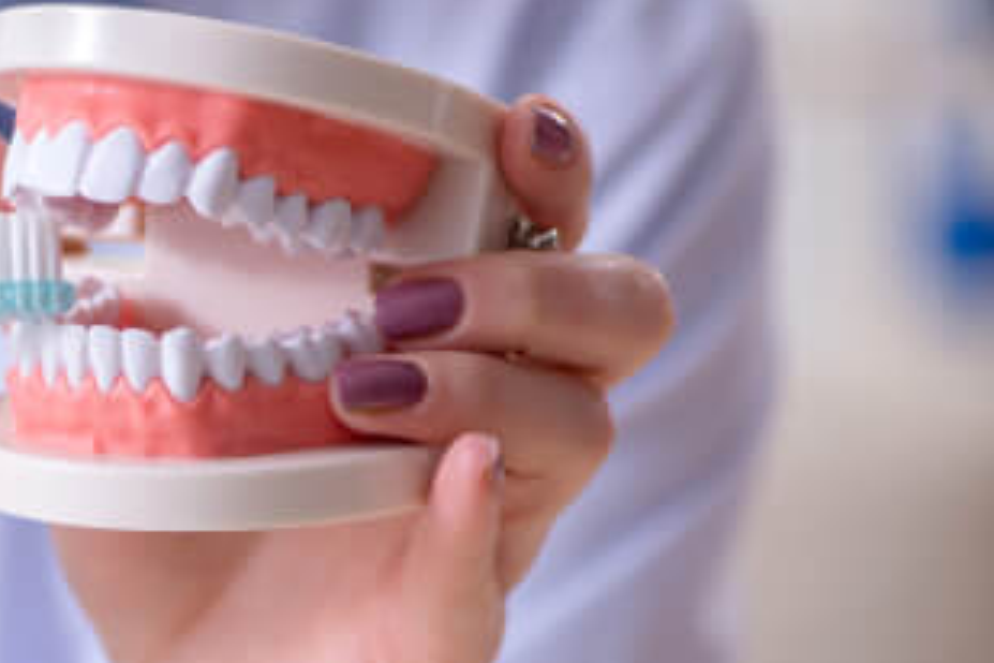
Does the camera see the surface at (699, 648) at a greater distance than the dental teeth model located at (217, 265)?
yes
Give me the depth of the surface at (596, 339).
46.1 centimeters
Could you estimate how far the surface at (307, 210) is from the camera?
45.5 centimeters
How far back from the lens is the surface at (702, 320)?
66.6 centimeters
Estimate, in the real 3D scene, the distance from the surface at (702, 320) to the dental teeth model located at (217, 265).
21.9 centimeters
